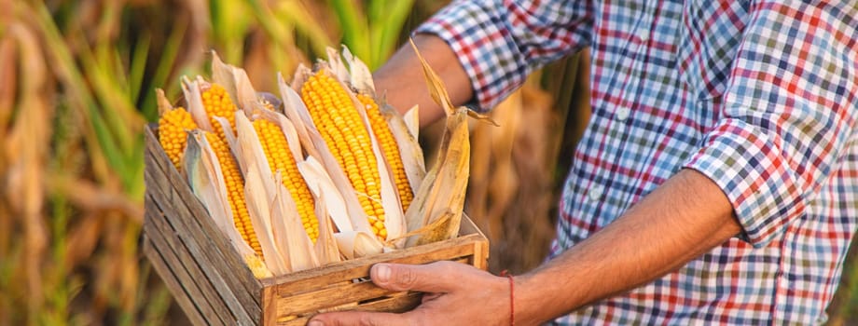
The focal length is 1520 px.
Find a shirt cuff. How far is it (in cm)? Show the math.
Position in the image: (752, 178)
Endpoints: (719, 125), (783, 230)
Apparent span = √((783 - 719)² + (230 - 125)²) = 123 px
True span ≈ 11.9 cm
Depth = focal length · true span / apparent span = 1520 · 11.9 / 123 = 147.1 cm
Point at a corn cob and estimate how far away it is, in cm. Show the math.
Position in the image: (346, 142)
Endpoints: (316, 74), (385, 237)
Apparent span = √((385 - 316)² + (237 - 74)²) = 177 px
True span ≈ 17.5 cm
Depth = focal length · true span / apparent span = 1520 · 17.5 / 177 = 150.3 cm
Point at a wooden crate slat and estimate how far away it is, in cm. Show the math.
Position in the image: (365, 263)
Endpoints: (264, 285), (477, 238)
Apparent span = √((477 - 264)² + (285 - 238)²) = 218 px
True span ≈ 19.4 cm
Depth = focal length · true span / apparent span = 1520 · 19.4 / 218 = 135.3 cm
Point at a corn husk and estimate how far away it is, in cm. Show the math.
Position in the image: (443, 174)
Endpoints: (415, 46), (434, 241)
Apparent span = √((434 - 415)² + (241 - 46)²) = 196 px
True span ≈ 18.6 cm
Depth = focal length · true span / apparent span = 1520 · 18.6 / 196 = 144.2 cm
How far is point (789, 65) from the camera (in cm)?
145.9
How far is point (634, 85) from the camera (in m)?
1.680
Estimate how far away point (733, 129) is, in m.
1.474
